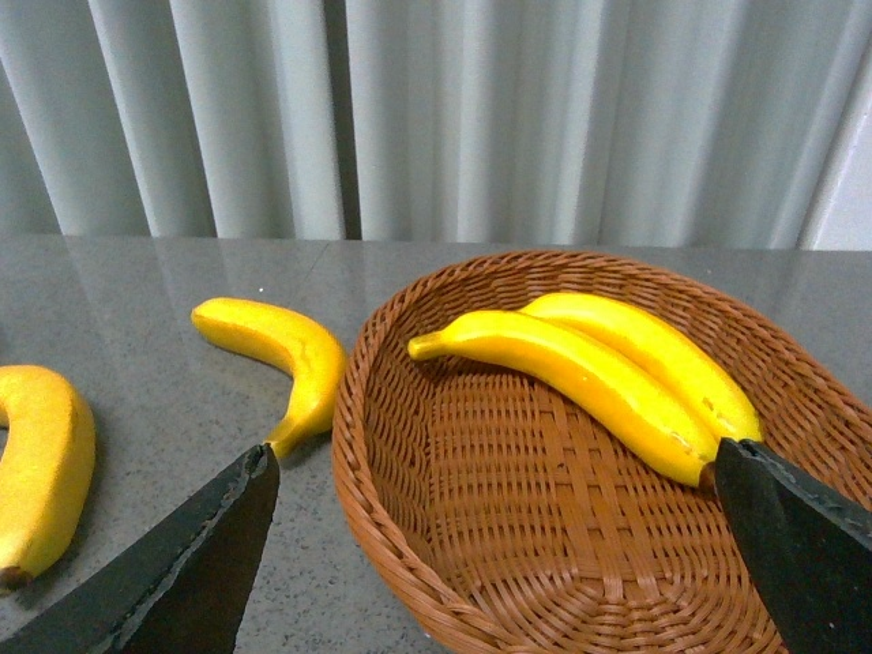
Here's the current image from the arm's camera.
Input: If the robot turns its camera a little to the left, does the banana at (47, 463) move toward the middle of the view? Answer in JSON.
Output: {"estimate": "yes"}
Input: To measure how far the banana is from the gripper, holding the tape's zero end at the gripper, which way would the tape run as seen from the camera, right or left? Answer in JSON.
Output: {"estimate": "left"}
